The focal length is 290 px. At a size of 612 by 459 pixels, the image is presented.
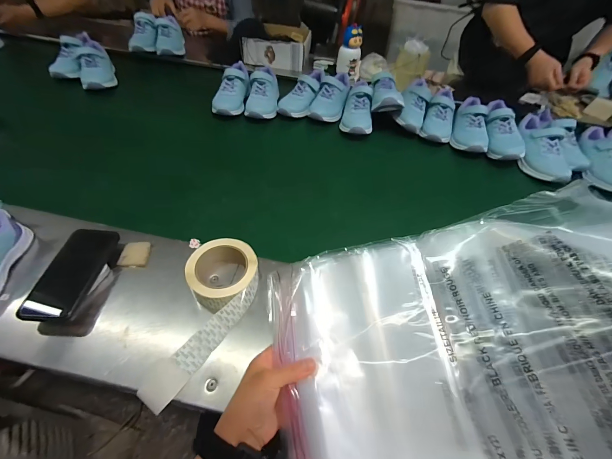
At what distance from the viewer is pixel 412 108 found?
0.850 m

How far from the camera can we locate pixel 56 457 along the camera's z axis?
68.9 cm

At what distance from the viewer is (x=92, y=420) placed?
0.927 m

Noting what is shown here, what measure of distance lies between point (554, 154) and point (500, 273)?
2.257 feet

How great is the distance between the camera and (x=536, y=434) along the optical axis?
0.802 ft

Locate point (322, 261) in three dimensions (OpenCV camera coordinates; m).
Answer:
(0.021, 0.042, 0.371)

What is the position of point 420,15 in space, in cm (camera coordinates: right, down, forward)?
(80.8, -150.9, 203.2)

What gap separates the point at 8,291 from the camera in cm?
44.7

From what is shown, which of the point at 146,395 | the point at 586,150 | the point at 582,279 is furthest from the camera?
the point at 586,150

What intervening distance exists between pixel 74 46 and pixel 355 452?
1301mm

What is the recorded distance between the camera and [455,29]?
3.632 feet

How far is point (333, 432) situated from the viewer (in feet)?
0.987

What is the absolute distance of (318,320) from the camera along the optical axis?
0.342m

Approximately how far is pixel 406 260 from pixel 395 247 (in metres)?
0.020

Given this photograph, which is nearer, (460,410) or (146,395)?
(460,410)

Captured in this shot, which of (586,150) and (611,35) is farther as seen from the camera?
(611,35)

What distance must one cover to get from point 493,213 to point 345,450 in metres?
0.296

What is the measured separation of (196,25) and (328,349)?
132.8 centimetres

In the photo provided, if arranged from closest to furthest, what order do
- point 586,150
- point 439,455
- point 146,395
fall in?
point 439,455 < point 146,395 < point 586,150

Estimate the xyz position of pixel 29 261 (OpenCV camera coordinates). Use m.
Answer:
(-0.477, 0.056, 0.492)

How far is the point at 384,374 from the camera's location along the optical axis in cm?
31.1

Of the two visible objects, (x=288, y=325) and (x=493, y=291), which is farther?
(x=288, y=325)

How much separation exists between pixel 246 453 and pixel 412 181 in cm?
80.0
